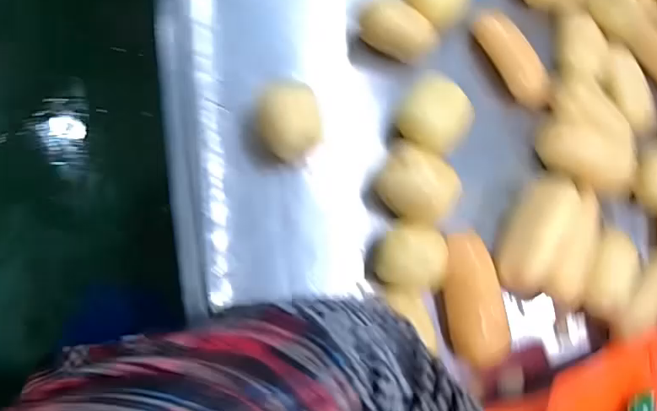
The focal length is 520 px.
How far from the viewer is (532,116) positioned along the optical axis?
2.208ft

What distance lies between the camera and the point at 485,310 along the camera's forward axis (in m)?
0.564

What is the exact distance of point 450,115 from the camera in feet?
1.966

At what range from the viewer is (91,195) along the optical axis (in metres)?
1.322

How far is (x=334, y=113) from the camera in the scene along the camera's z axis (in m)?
1.868

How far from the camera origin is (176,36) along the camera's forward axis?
55.6 cm

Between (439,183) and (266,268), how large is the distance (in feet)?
0.697

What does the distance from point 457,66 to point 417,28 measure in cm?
10.6

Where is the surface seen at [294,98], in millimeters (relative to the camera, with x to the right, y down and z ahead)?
(-34, -110, 526)

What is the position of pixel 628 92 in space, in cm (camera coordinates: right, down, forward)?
(46.0, -16.6, 68.1)

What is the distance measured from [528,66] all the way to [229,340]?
1.964 ft

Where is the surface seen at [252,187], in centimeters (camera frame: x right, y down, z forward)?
(-8.3, -2.0, 56.8)

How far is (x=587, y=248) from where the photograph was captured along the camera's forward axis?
605mm

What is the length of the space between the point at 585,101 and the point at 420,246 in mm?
314

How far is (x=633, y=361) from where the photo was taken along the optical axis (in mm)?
535

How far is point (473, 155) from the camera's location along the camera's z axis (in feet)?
2.143
